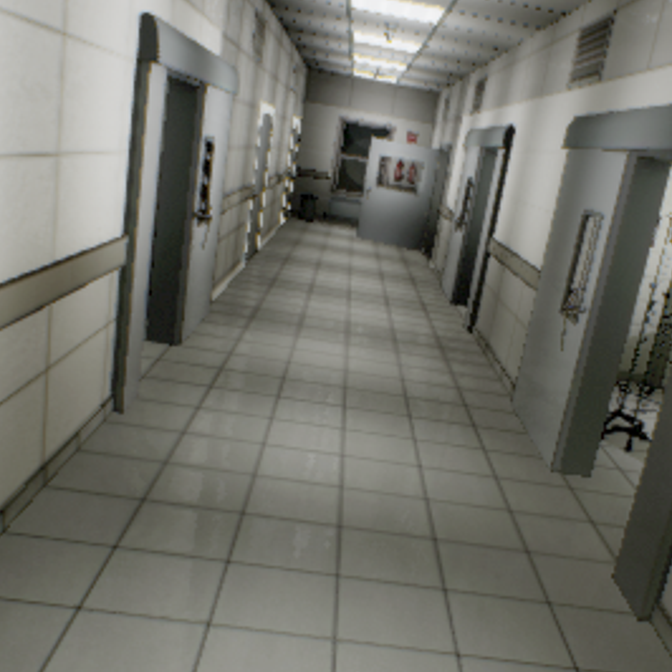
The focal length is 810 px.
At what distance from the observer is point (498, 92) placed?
10.5m

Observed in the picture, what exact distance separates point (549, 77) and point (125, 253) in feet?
15.5

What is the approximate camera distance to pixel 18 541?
3564 millimetres

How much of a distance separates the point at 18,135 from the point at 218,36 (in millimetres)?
4318

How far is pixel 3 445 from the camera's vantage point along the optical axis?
355 cm

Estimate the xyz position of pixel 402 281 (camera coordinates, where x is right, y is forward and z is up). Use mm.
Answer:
(1071, 12559, 796)

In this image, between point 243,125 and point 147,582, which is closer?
point 147,582

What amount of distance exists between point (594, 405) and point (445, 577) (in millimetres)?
2029

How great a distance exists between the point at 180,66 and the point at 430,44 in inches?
250

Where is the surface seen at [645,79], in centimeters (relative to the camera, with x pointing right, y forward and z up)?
(193, 502, 157)

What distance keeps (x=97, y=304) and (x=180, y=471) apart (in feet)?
3.44

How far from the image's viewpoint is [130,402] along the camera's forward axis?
542 centimetres

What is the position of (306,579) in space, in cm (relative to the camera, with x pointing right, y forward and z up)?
(-12, 357, -110)

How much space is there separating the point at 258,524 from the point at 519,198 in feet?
17.3

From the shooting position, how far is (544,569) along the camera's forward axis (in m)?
3.97

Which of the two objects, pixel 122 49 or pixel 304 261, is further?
pixel 304 261

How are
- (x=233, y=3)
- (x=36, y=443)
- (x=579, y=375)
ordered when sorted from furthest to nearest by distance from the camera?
(x=233, y=3) → (x=579, y=375) → (x=36, y=443)

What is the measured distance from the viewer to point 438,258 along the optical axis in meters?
14.0

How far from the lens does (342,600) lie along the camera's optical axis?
3.44 m

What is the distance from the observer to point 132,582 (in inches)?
133

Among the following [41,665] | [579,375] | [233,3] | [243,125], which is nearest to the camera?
[41,665]

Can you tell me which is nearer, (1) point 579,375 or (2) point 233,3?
(1) point 579,375

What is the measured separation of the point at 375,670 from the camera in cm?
299
